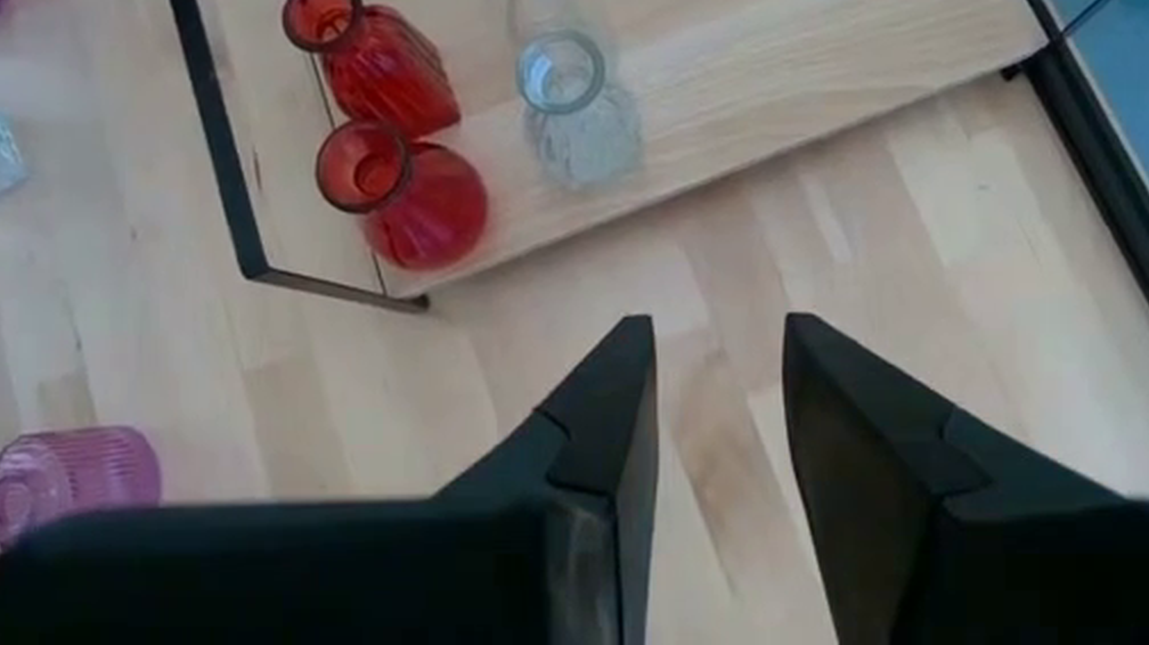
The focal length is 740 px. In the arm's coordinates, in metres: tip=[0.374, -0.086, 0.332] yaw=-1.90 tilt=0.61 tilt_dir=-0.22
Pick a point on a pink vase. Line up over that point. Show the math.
Pink vase: at (83, 470)
Where the gripper would land: (697, 408)
Offset right in the picture ≈ -0.328 m
Offset up in the picture ≈ -0.036 m
Picture right, in the arm's axes = (cos(yaw), sin(yaw)) = (cos(-1.90), sin(-1.90)) = (-0.323, -0.946)
Picture up, in the arm's axes = (-sin(yaw), cos(yaw)) = (0.946, -0.323)
Move = offset right * picture right + offset up * picture up = -0.328 * (-0.323, -0.946) + (-0.036) * (0.946, -0.323) = (0.072, 0.322) m
Target = tip + move = (0.374, -0.086) + (0.072, 0.322) = (0.446, 0.236) m
Length of the move = sqrt(0.072^2 + 0.322^2) = 0.330 m
Lined up to begin with (within 0.02 m)? 0.330 >= 0.02, so no
